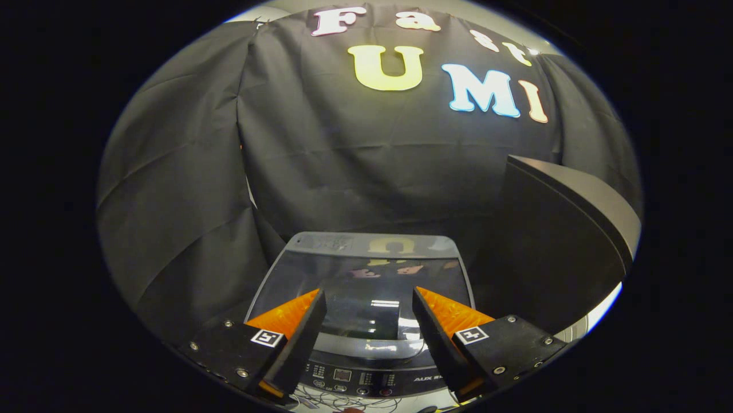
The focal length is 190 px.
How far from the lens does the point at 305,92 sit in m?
0.545

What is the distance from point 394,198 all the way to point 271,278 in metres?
0.599

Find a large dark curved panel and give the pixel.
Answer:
[567, 229]

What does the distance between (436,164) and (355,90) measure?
1.592 ft

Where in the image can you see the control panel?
(358,378)

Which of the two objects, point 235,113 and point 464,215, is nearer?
point 235,113

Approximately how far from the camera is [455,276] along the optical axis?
0.926 feet

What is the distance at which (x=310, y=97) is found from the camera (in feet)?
1.841

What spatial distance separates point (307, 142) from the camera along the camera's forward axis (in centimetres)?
64.1

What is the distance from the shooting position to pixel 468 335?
2.41 inches

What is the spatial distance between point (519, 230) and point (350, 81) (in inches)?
30.73

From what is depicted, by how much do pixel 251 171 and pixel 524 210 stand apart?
83.4cm

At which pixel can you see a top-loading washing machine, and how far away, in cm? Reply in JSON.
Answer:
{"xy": [366, 252], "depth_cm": 35.8}

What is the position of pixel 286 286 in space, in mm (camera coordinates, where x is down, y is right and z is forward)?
(157, -161, 306)

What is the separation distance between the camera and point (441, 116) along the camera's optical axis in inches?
25.17

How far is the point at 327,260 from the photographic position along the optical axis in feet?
1.179

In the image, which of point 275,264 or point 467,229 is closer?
point 275,264

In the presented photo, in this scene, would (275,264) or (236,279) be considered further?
(236,279)

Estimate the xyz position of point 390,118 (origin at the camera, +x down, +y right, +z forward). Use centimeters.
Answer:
(-43.3, 7.8, 64.8)

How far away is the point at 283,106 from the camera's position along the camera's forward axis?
1.789 feet
